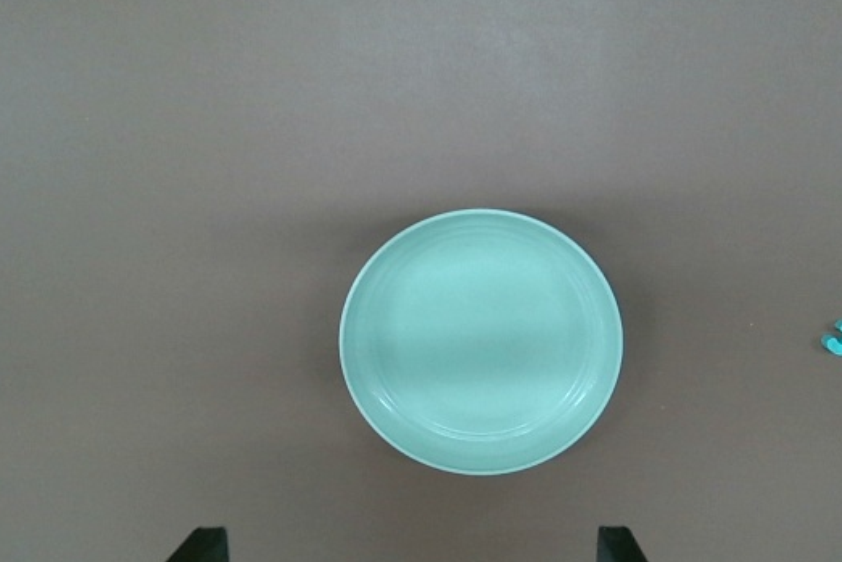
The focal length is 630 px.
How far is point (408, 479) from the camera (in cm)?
49.6
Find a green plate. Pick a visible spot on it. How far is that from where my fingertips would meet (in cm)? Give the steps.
Where the fingertips would meet: at (414, 540), depth ~ 16.4 cm
Green plate: at (478, 338), depth ~ 45.6 cm
Ahead = object depth - fingertip depth = 45.6 - 16.4 = 29.2 cm
Right of the fingertips ~ 2.8 cm
Down from the fingertips ~ -3.8 cm
Distance = sqrt(ahead**2 + right**2 + down**2) = sqrt(29.2**2 + 2.8**2 + (-3.8)**2) = 29.6 cm
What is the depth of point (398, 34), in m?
0.40
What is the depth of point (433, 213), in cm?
43.6
